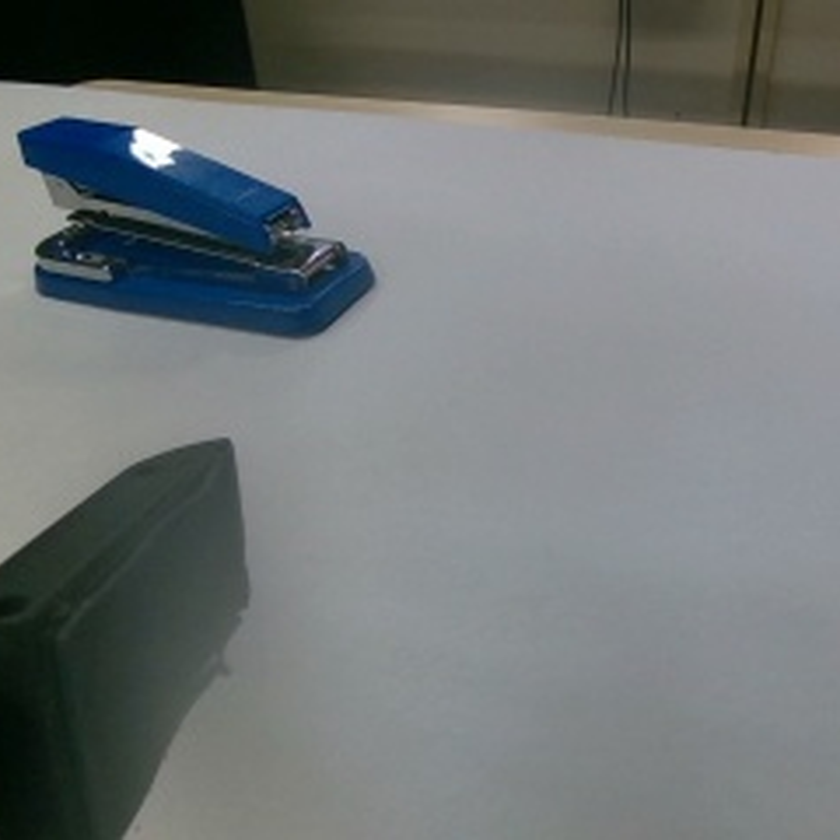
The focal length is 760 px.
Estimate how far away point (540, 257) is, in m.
0.30
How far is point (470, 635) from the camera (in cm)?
16.6
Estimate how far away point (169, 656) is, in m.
0.07
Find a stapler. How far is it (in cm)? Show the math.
Location: (183, 246)
Edges: (64, 208), (361, 255)
Size in the image = √((361 − 64)² + (255 − 208)²) = 301 px
Physical size ≈ 11.9 cm
Distance = focal length × physical size ÷ size in the image = 760 × 11.9 ÷ 301 = 30.0 cm
